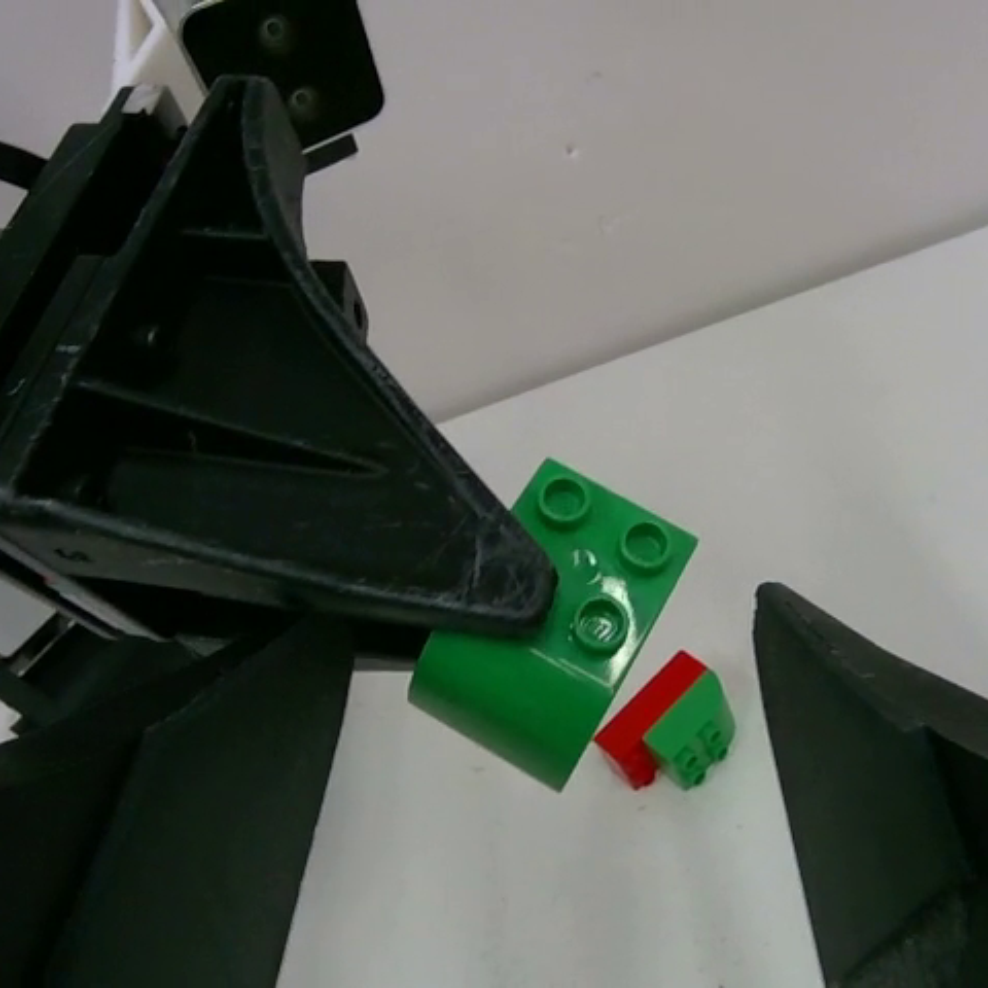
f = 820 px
(1) what's the side-to-side gap from the fingers to the tiny green lego located at (530, 698)
Solution: left: 3mm
